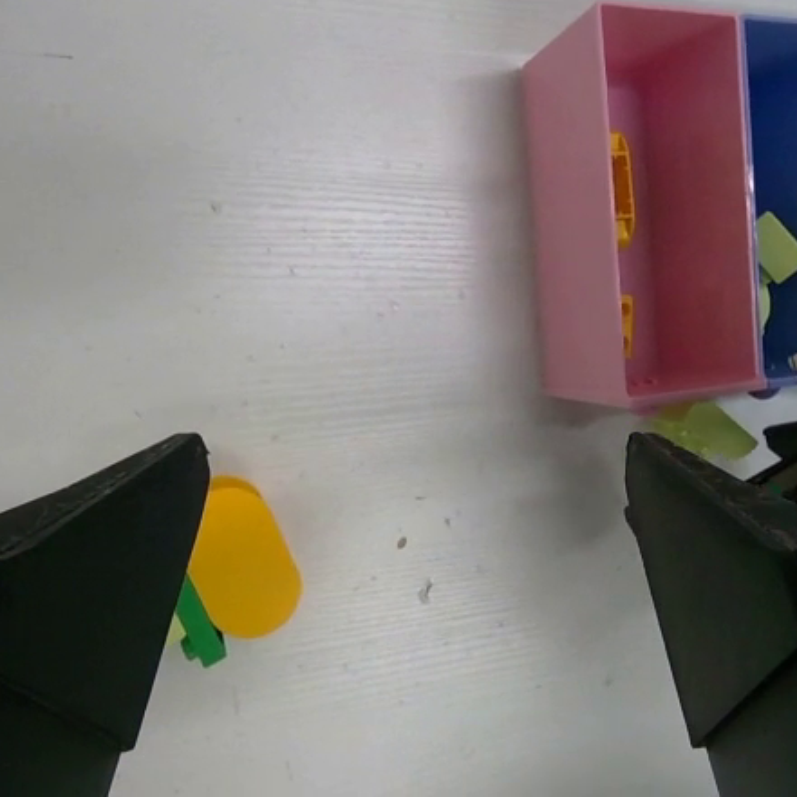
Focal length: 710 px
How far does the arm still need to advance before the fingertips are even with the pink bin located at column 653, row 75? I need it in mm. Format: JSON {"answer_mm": 262}
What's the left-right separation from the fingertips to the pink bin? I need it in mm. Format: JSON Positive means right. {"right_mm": 116}
